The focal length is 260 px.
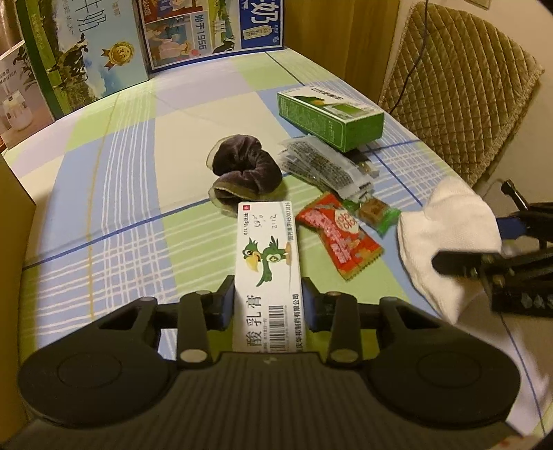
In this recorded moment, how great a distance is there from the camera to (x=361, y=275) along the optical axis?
176 millimetres

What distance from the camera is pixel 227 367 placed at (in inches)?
2.21

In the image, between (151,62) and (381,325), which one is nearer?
(381,325)

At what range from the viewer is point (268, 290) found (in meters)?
0.139

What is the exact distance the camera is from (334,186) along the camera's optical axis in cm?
20.2

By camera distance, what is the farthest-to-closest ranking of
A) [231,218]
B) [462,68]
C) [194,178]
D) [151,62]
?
[462,68]
[151,62]
[194,178]
[231,218]

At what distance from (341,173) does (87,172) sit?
10.88 inches

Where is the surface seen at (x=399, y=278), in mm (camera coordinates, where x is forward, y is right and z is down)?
(173, 97, 45)

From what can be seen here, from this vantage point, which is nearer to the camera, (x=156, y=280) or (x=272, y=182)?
(x=156, y=280)

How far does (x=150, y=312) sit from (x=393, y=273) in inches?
6.55

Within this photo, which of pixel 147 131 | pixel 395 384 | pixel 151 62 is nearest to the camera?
pixel 395 384

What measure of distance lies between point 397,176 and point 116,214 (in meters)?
0.278

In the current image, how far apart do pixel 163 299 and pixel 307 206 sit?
130 millimetres

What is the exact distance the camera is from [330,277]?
0.176 m

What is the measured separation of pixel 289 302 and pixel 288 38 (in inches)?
25.63

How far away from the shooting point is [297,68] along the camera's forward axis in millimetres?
399

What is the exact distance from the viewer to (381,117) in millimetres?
223

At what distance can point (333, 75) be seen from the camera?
0.384m

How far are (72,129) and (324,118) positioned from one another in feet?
1.254

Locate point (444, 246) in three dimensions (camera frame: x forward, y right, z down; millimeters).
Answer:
(150, 123, 20)

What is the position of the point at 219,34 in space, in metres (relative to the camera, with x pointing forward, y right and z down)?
(0.399, -0.097, -0.356)

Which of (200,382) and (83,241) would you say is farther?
(83,241)

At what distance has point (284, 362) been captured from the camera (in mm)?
58
